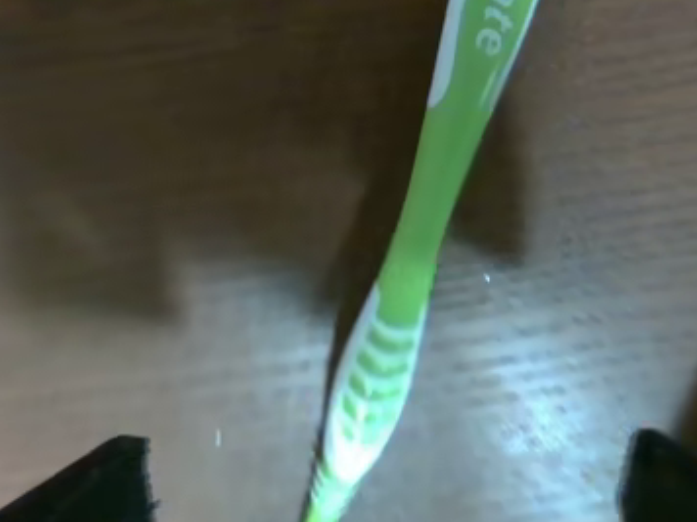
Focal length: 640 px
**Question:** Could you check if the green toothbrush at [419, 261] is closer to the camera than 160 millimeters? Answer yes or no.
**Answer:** yes

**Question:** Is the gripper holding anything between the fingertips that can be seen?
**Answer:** No, the two visible fingertips are apart and neither is touching an object.

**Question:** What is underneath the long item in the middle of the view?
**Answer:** A brown wood-grain surface is underneath it.

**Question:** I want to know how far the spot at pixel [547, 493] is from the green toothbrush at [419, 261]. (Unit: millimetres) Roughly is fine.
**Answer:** 66

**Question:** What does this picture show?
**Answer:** A green and white handle, which looks like a toothbrush's, is seen close up over a shiny brown wood-grain surface, with dark gripper tips at the lower corners.

